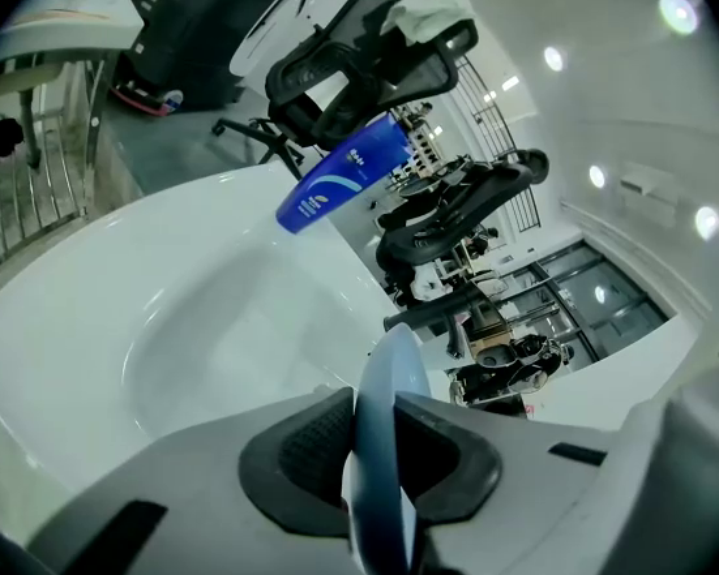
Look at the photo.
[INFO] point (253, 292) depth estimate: 256 millimeters
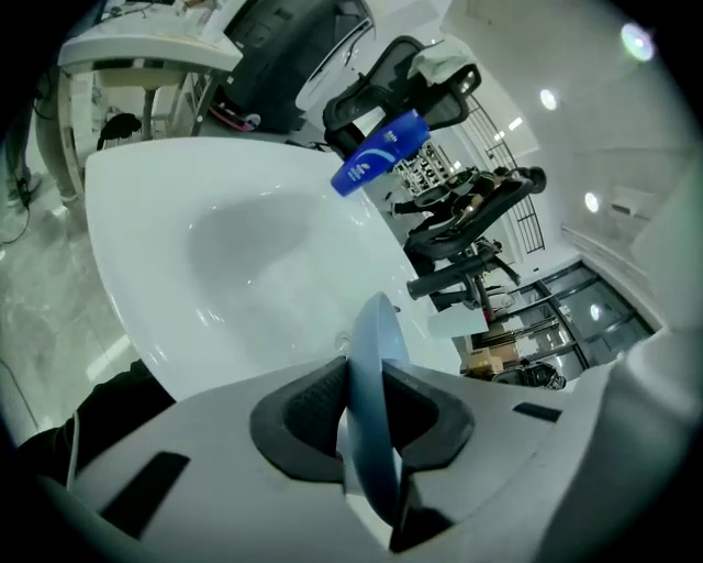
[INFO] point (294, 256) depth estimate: 279 millimeters
